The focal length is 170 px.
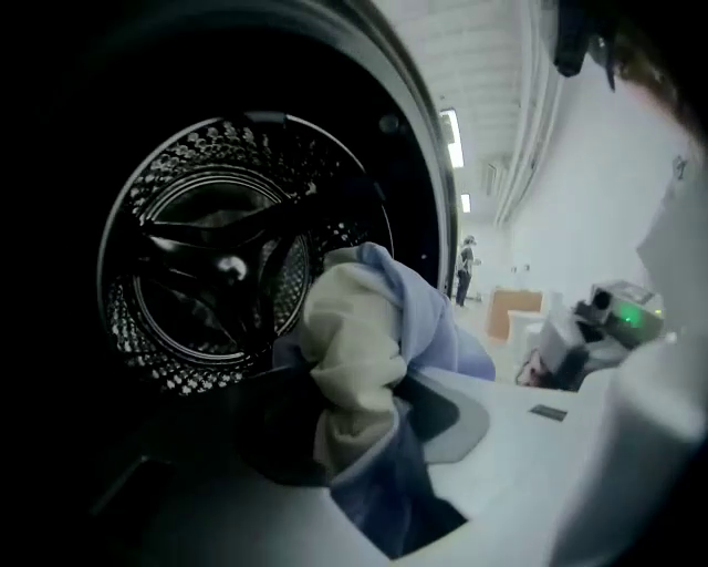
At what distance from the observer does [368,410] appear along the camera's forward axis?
0.064 metres
